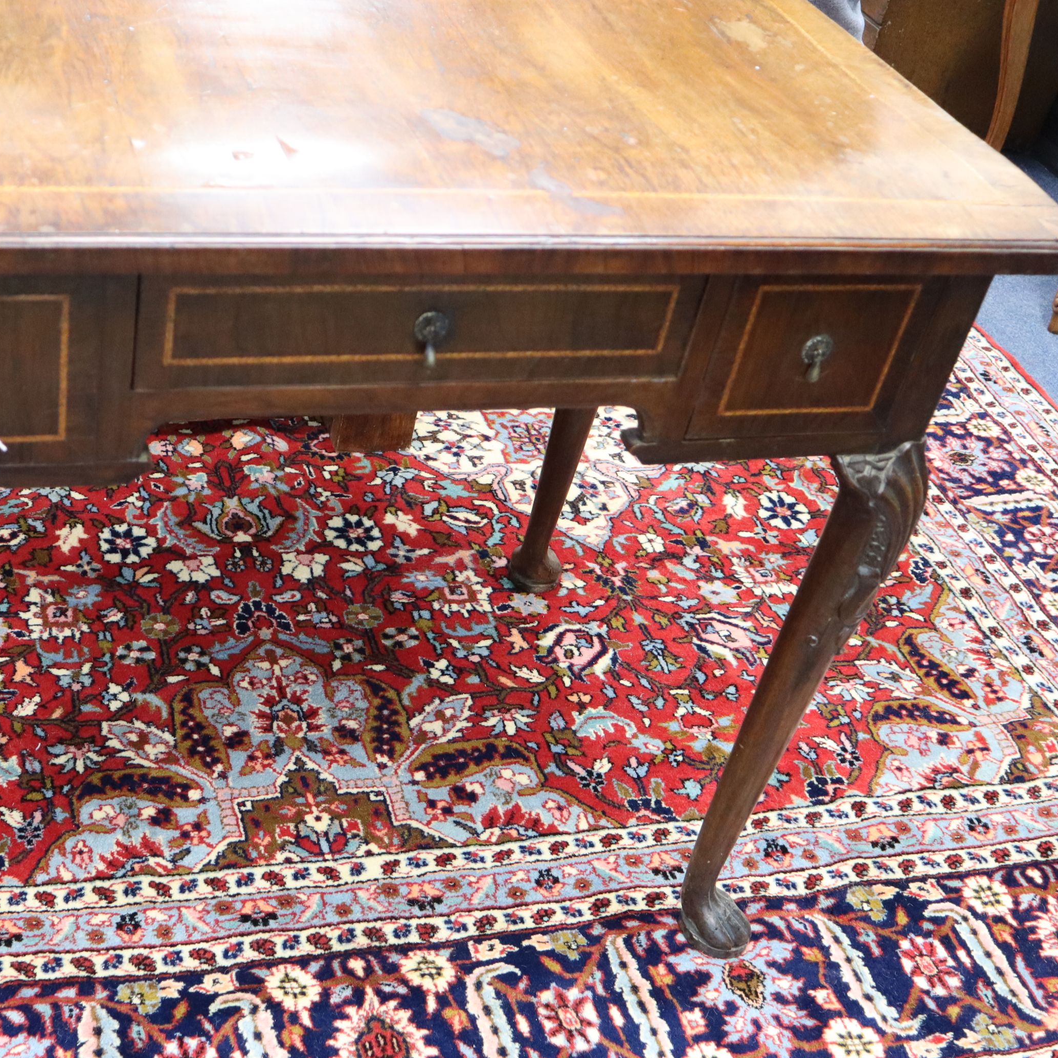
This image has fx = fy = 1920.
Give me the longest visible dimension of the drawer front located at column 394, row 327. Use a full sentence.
The object referred to as the drawer front located at column 394, row 327 is roughly 13.5 inches long.

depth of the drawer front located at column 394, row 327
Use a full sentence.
The picture puts the drawer front located at column 394, row 327 at a depth of 47.0 inches.

